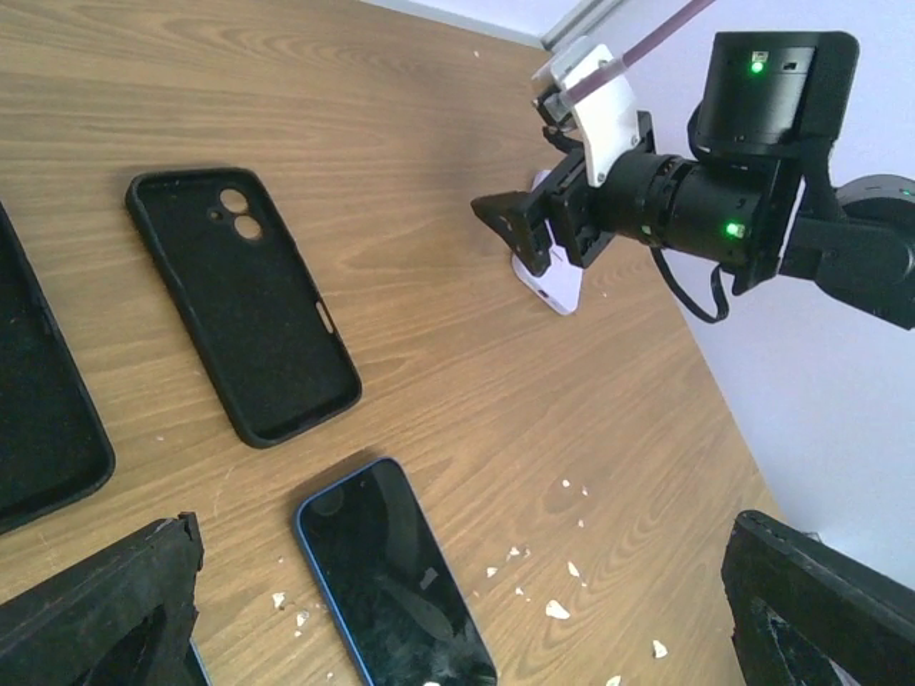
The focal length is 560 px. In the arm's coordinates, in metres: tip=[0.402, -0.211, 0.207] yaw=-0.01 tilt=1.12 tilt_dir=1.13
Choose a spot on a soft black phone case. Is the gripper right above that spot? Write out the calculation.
Soft black phone case: pixel (246, 296)
Going straight down, the gripper lands at: (151, 615)
Offset right in the image: about 0.008 m
Offset up in the image: about 0.154 m
Image right, in the arm's axes = (cos(yaw), sin(yaw)) = (cos(-0.01), sin(-0.01)) = (1.000, -0.010)
Image up, in the arm's axes = (-sin(yaw), cos(yaw)) = (0.010, 1.000)
Move = offset right * image right + offset up * image up = 0.008 * (1.000, -0.010) + 0.154 * (0.010, 1.000) = (0.010, 0.154) m
New position = tip + move = (0.402, -0.211) + (0.010, 0.154) = (0.412, -0.057) m
Distance to move = sqrt(0.010^2 + 0.154^2) = 0.154 m
Lined up (within 0.02 m)? 0.154 >= 0.02, so no
